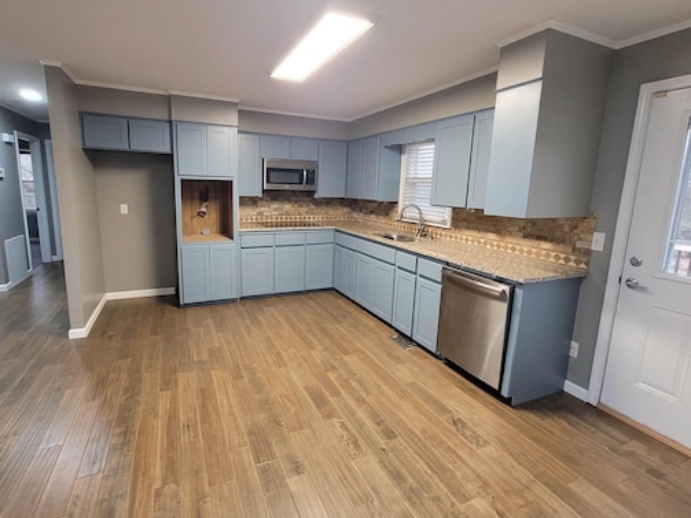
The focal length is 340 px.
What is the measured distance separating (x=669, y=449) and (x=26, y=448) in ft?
12.7

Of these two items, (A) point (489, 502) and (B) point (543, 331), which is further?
(B) point (543, 331)

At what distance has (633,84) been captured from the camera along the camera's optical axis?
234 cm

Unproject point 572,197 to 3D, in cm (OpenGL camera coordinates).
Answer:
(161, 45, -252)

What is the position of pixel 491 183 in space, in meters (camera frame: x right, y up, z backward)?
(1.08, 0.57, -2.59)

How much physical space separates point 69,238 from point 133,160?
150 cm

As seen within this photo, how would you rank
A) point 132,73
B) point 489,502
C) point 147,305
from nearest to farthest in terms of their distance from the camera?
point 489,502 → point 132,73 → point 147,305

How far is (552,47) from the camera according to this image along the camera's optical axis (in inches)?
85.1

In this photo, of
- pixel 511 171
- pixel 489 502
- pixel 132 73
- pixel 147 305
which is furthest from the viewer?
pixel 147 305

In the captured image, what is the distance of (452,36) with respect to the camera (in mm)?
2270

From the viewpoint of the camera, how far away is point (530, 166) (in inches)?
91.1

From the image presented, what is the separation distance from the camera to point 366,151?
4.73 metres

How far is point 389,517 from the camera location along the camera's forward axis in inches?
66.4

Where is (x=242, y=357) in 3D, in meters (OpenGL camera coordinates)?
(-0.94, -0.88, -3.04)

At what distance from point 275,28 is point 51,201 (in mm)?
5944

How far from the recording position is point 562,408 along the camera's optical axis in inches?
104

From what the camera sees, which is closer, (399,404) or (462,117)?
(399,404)

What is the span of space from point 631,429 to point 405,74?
3.18m

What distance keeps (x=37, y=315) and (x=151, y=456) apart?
301 centimetres

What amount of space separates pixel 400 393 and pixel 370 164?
3.07m

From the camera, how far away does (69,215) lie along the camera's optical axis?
9.87 feet

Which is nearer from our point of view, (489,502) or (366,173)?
(489,502)

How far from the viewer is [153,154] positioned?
422 centimetres
